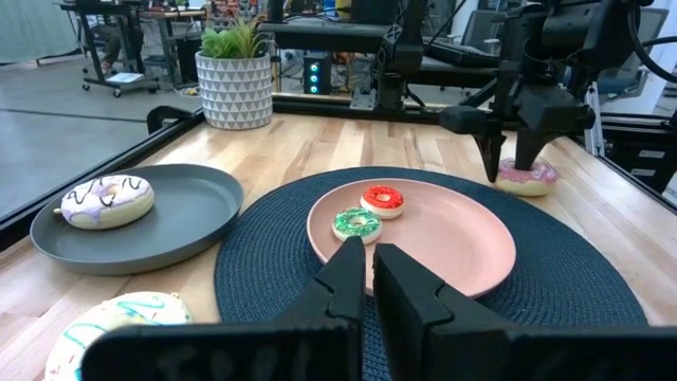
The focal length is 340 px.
How far do the fingertips need to slide left or right to match up with the white-pink sprinkled donut located at column 523, row 183?
A: right 9.4in
B: left 9.4in

A

Q: how far are the fingertips from the round pink plate located at column 447, row 231?
A: 3.2in
B: 20.7in
C: 11.1in
D: 5.9in

C

After a 20in push forward along its pointing axis, is the end effector still shy of the white-pink sprinkled donut located at column 523, row 183?
A: No
B: Yes

A

